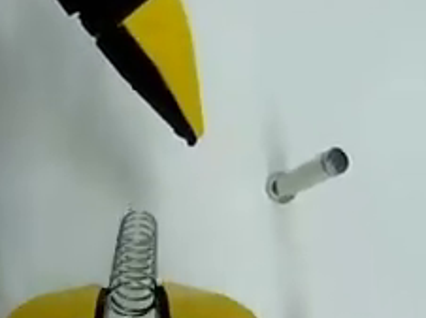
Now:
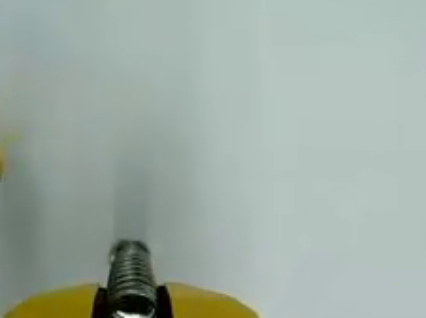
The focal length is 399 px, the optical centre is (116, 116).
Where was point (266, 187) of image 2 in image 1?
[354, 129]
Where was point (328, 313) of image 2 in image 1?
[414, 223]
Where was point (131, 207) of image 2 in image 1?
[269, 148]
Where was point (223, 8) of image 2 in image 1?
[300, 10]
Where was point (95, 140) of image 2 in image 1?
[235, 101]
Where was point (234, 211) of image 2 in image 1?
[338, 147]
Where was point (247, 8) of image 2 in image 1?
[316, 10]
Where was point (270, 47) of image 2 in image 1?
[336, 36]
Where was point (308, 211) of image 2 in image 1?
[384, 146]
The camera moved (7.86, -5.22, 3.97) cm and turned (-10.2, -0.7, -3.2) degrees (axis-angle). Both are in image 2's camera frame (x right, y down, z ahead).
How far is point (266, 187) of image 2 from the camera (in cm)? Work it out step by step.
In image 1: (354, 129)
Lens distortion: too large to triangulate
Estimated depth ≈ 16.5 cm
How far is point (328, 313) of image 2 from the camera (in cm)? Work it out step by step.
In image 1: (414, 223)
Lens distortion: too large to triangulate
Estimated depth ≈ 15.3 cm
